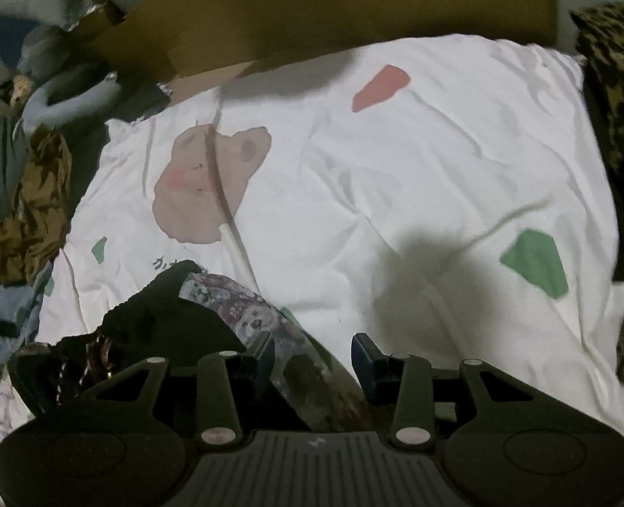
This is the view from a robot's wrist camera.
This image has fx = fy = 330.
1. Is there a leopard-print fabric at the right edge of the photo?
Yes, a leopard-print fabric is at the right edge.
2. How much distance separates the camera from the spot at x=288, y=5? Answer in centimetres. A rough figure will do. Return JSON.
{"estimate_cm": 38}
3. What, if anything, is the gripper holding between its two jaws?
The gripper isn't holding anything between its jaws.
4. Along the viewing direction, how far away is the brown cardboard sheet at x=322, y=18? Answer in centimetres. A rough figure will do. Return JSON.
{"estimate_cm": 38}
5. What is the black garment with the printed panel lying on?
It is lying on the white patterned sheet.
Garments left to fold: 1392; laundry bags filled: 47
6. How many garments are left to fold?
There are 1392 garments left to fold.
